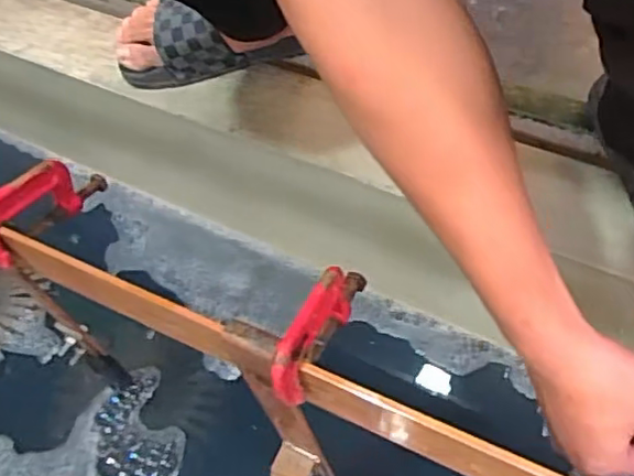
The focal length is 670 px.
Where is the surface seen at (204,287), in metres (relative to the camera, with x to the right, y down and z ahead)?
(-0.139, 0.059, 0.876)

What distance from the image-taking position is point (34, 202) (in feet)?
1.846

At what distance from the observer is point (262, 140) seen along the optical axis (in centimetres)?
69.4

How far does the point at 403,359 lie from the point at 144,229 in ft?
1.320

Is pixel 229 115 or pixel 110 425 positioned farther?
pixel 110 425

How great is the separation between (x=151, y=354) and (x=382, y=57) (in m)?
0.621

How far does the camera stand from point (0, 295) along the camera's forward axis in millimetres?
924

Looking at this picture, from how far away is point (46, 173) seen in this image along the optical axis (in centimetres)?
55.6

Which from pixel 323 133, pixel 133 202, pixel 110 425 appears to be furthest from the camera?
pixel 133 202

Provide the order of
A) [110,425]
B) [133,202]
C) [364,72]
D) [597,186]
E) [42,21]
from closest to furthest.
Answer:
[364,72] < [597,186] < [110,425] < [42,21] < [133,202]

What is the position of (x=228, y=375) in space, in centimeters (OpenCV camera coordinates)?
(-9.9, 15.6, 80.9)

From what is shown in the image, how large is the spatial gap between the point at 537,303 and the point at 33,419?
676mm

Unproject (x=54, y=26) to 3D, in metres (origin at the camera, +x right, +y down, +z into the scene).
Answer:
(-0.333, -0.273, 0.872)

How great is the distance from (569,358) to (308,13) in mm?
221

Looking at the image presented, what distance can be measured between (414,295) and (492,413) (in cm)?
16.0

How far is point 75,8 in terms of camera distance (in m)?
0.884

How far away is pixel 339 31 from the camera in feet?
0.953

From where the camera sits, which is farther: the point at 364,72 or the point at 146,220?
the point at 146,220

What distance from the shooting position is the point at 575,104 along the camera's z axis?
0.633m

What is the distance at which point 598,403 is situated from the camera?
14.10 inches

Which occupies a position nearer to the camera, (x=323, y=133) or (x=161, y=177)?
(x=323, y=133)

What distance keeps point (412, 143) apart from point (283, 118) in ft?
1.329

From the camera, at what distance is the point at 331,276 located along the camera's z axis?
0.454m
